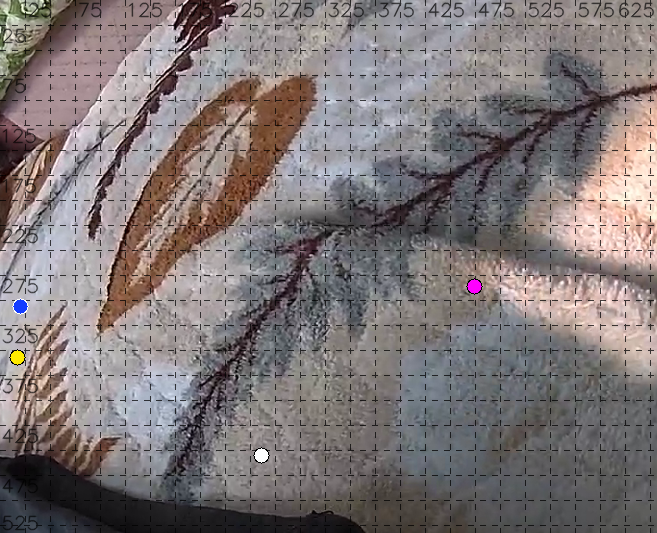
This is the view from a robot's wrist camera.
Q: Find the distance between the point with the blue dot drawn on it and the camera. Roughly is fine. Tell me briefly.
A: The camera is 41 centimetres from the point with the blue dot drawn on it.
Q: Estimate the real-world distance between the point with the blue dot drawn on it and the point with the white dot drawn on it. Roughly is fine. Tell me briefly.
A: Roughly 34 centimetres.
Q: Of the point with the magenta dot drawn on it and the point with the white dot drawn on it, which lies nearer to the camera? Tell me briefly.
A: The point with the magenta dot drawn on it, by the look of it.
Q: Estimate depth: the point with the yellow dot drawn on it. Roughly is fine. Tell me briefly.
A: That's 37 centimetres.
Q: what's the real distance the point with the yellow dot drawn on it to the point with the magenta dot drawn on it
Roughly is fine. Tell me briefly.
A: Somewhere around 37 centimetres.
